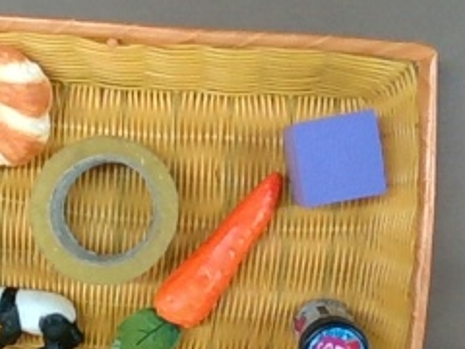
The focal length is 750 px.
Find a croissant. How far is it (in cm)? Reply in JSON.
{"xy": [2, 125], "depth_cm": 55.7}
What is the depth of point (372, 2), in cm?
58.6
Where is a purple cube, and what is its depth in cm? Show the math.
Location: (334, 154)
Opposite edges: (287, 168), (380, 150)
Size in the image = √((380 - 287)² + (168 - 150)²) = 95 px
Actual size ≈ 6.7 cm
Distance from the camera = focal length · actual size / size in the image = 750 · 6.7 / 95 = 52.9 cm
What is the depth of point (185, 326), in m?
0.612
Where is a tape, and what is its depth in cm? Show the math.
Location: (76, 159)
Opposite edges: (70, 277), (137, 143)
Size in the image = √((137 - 70)² + (277 - 143)²) = 150 px
Actual size ≈ 11.3 cm
Distance from the camera = focal length · actual size / size in the image = 750 · 11.3 / 150 = 56.5 cm
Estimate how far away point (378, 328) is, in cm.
58.6
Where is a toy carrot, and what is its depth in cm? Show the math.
Location: (188, 295)
Opposite edges: (190, 257), (224, 291)
Size in the image = √((224 - 190)² + (291 - 257)²) = 48 px
Actual size ≈ 3.7 cm
Distance from the camera = focal length · actual size / size in the image = 750 · 3.7 / 48 = 57.8 cm
